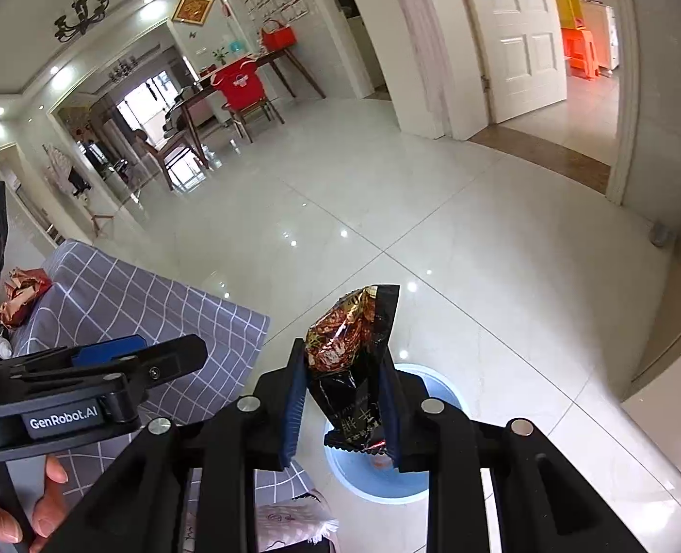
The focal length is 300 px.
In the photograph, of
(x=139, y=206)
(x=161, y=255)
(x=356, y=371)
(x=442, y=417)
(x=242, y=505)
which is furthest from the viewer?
(x=139, y=206)

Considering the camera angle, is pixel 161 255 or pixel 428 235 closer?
pixel 428 235

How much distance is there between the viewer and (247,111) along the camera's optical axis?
239.2 centimetres

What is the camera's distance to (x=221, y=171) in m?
2.243

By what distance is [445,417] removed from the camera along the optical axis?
71 millimetres

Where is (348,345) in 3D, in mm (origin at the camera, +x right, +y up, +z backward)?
(3, -27, -115)

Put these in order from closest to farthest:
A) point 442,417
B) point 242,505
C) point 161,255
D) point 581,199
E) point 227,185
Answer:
point 242,505, point 442,417, point 581,199, point 161,255, point 227,185

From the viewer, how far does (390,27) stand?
1015mm

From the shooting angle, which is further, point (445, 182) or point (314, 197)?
point (314, 197)

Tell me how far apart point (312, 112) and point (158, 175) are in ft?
7.897

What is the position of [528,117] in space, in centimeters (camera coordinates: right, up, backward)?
(107.1, 90.3, -128.2)

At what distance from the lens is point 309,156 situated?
1750 mm

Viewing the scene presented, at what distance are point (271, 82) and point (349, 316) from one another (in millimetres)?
3876

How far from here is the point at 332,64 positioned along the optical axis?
84.82 inches

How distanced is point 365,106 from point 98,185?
145.12 inches

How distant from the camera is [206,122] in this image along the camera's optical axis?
3729mm

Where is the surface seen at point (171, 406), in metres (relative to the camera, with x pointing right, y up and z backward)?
(-0.217, -0.167, -0.316)

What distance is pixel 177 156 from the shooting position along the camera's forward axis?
2.670 meters

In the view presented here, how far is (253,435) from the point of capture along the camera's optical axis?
69 millimetres

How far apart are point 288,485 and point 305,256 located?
0.890 meters

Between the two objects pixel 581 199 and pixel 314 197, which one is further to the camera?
pixel 314 197

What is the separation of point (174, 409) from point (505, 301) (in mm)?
792

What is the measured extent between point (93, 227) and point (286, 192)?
11.742ft
